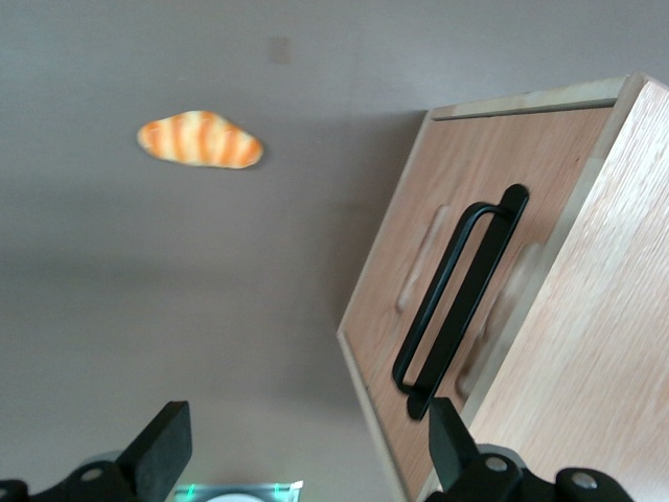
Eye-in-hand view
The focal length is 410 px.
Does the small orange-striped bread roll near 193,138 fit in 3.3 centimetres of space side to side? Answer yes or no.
no
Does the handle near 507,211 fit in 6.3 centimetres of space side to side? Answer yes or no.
yes
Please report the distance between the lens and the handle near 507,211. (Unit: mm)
The depth is 296 millimetres.
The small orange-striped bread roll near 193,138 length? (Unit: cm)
I'd guess 13.4 centimetres.
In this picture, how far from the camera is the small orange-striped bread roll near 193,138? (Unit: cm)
45.4 centimetres, roughly.
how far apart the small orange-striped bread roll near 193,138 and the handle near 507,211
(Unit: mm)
Straight line: 342 millimetres.
